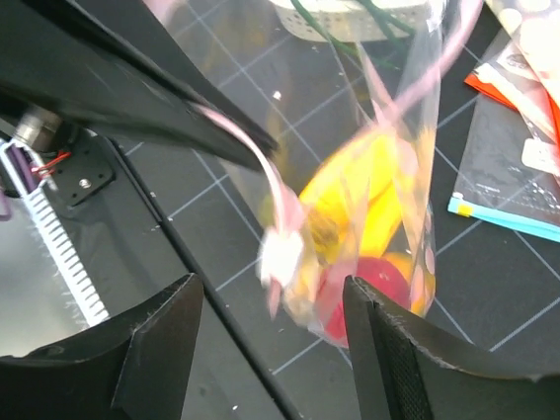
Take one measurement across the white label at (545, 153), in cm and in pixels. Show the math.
Real span ~ 3.0 cm
Edges: (540, 170), (549, 143)
Apparent span = sqrt((549 - 540)**2 + (170 - 143)**2) = 28 px
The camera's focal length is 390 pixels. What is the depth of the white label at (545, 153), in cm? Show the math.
Depth = focal length * real span / apparent span = 390 * 3.0 / 28 = 41.8 cm
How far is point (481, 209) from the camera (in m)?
0.39
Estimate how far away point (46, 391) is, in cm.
5.1
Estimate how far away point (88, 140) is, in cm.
47.8
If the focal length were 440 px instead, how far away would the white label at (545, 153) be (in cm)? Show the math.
Depth = focal length * real span / apparent span = 440 * 3.0 / 28 = 47.1 cm
